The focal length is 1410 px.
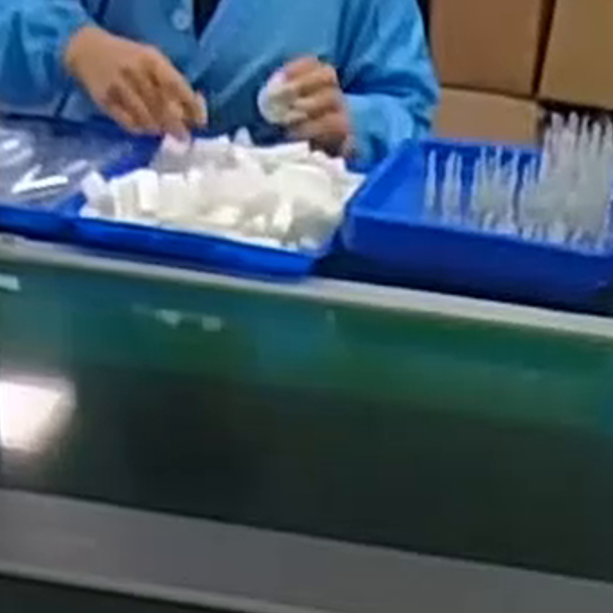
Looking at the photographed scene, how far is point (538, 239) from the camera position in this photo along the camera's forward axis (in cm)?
121.3

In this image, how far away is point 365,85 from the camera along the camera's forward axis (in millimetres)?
1642

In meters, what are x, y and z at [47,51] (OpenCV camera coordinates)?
(-0.257, -0.251, 1.461)

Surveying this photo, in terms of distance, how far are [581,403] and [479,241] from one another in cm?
20.1

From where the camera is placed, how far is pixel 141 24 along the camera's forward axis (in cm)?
159.2

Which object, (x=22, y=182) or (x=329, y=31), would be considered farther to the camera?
(x=329, y=31)

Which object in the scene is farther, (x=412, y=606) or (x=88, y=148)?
(x=88, y=148)

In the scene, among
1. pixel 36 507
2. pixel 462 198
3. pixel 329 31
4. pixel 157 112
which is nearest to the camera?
pixel 36 507

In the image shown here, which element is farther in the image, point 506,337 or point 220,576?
point 506,337

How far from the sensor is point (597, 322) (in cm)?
125.6

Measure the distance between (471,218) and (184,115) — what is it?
0.33m

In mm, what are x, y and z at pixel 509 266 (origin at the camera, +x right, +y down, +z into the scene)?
(177, -34, 1234)

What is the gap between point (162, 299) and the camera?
1382 millimetres

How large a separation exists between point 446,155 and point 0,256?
393 mm

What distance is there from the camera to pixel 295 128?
1.46m

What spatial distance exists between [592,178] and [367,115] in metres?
0.38

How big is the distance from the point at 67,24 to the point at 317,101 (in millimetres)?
258

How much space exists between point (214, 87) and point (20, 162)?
315 millimetres

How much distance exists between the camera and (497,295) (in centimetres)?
124.8

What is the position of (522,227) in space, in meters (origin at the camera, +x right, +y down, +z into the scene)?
(0.185, -0.068, 1.219)

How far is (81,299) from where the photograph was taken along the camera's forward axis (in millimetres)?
1388

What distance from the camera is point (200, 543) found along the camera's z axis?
98.3cm

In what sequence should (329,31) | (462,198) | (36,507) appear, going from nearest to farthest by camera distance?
(36,507)
(462,198)
(329,31)
